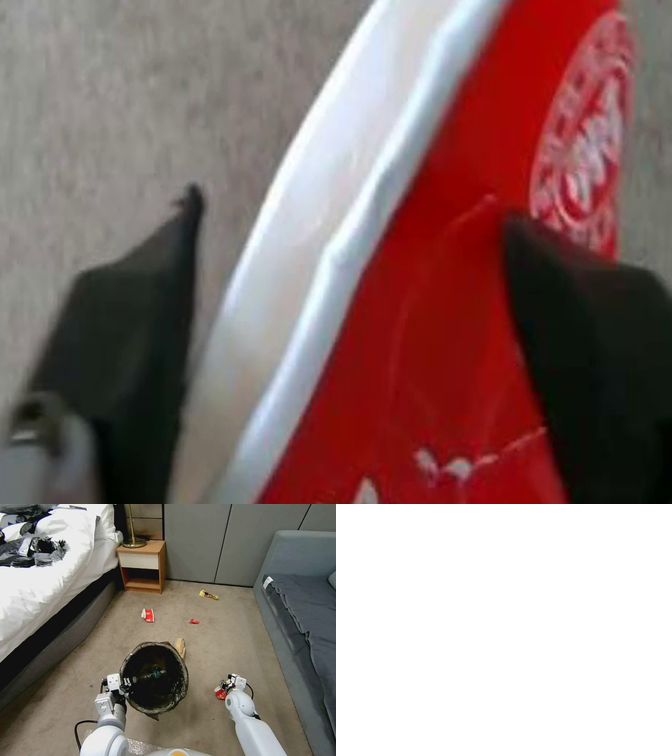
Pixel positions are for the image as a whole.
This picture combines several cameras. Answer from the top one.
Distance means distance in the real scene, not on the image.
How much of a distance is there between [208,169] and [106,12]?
0.041 metres

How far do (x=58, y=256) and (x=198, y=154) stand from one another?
0.038 meters

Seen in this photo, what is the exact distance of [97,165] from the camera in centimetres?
17.6

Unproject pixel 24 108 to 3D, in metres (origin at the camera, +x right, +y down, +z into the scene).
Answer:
(-0.077, -0.027, 0.178)

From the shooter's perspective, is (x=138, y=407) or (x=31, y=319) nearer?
(x=138, y=407)

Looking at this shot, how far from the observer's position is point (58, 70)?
0.181 metres

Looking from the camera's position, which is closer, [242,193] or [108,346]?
[108,346]

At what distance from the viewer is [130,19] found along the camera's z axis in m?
0.185

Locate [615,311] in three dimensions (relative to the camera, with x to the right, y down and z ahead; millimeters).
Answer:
(37, 6, 101)

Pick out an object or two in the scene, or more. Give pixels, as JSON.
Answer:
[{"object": "cup", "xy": [419, 343]}]

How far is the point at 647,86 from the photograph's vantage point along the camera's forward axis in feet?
0.617

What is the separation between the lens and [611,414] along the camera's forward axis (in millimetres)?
94

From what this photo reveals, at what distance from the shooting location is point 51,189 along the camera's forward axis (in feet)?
0.572

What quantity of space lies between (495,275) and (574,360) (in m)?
0.031

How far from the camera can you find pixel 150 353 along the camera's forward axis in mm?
93

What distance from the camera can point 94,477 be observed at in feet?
0.274

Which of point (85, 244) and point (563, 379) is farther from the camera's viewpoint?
point (85, 244)

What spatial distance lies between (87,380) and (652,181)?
14.5cm
